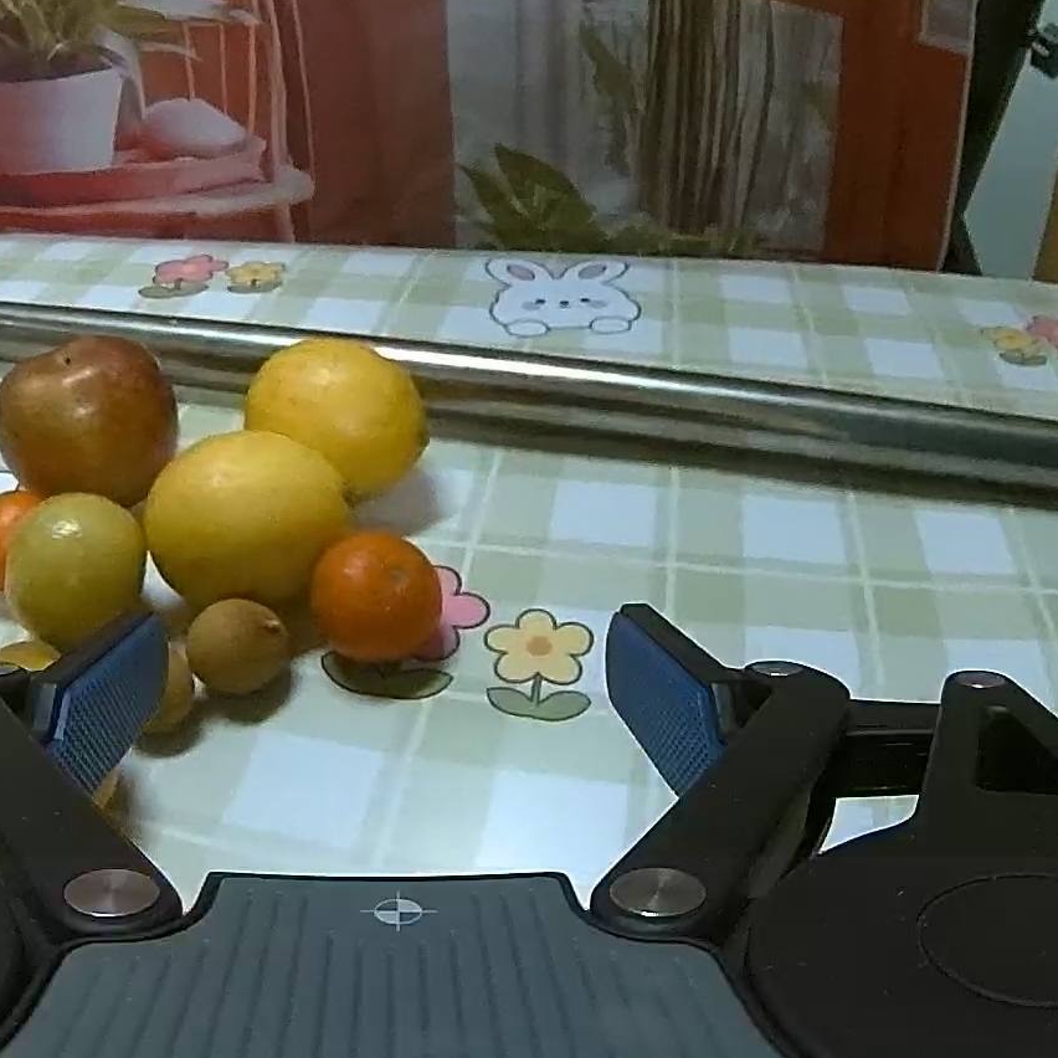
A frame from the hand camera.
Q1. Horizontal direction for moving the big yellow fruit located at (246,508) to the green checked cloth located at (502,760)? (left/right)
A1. right

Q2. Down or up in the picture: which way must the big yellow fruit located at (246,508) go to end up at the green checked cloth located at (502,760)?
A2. down

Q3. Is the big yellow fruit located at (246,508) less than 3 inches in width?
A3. Yes

